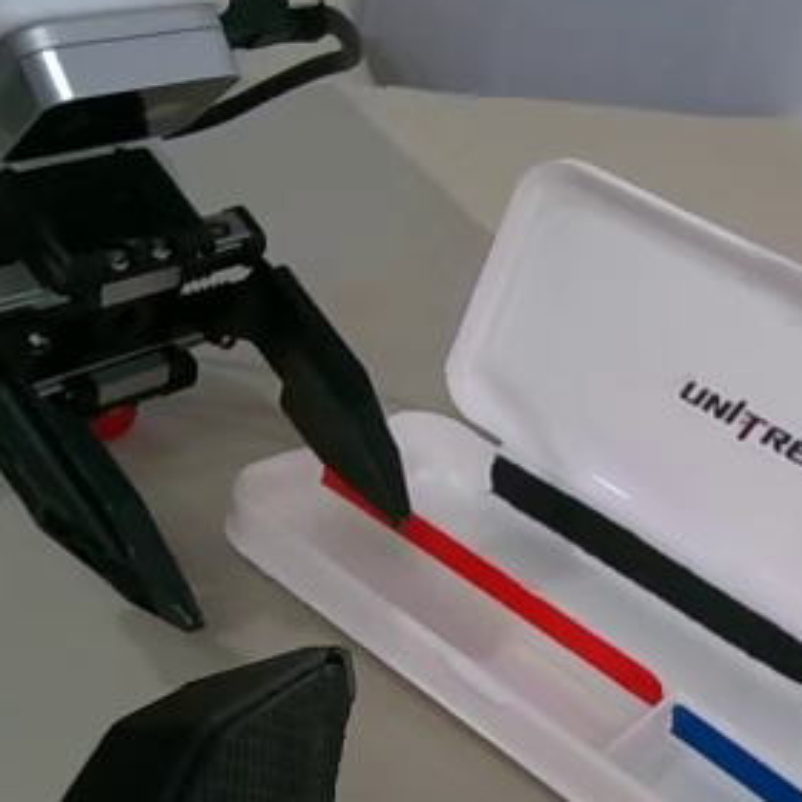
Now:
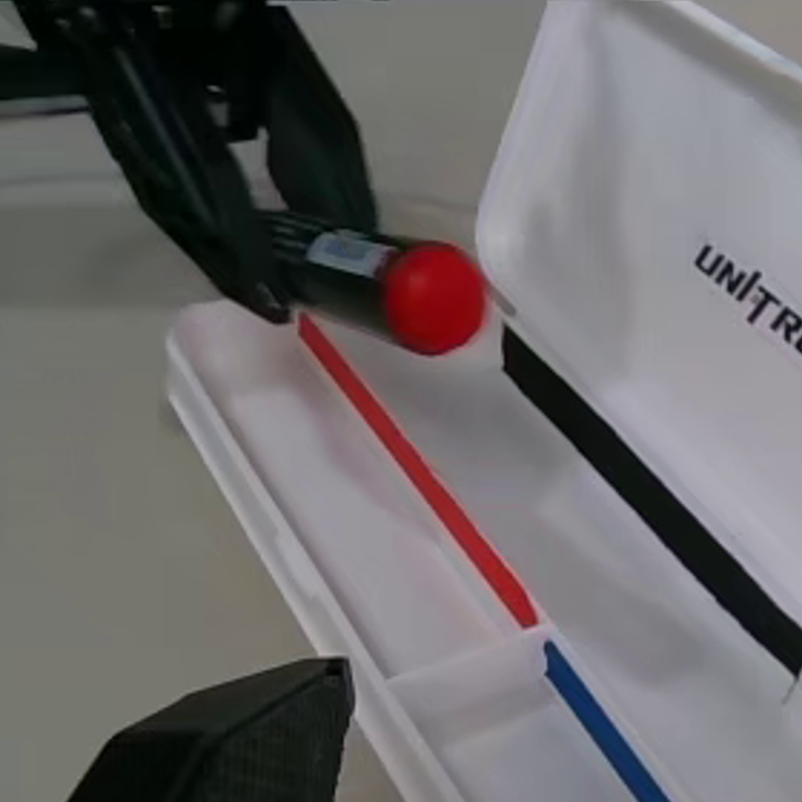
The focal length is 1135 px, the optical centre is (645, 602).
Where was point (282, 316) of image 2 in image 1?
moved
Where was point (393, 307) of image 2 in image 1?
moved
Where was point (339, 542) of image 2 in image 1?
hidden
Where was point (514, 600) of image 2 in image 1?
moved
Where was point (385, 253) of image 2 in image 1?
moved
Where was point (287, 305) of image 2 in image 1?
moved
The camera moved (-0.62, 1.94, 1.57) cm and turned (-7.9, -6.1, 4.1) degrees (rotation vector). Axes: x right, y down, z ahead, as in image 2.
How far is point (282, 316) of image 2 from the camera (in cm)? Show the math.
In image 1: it moved, so can't triangulate
Depth: about 26.2 cm
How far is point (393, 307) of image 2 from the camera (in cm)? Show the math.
In image 1: it moved, so can't triangulate
Depth: about 24.2 cm
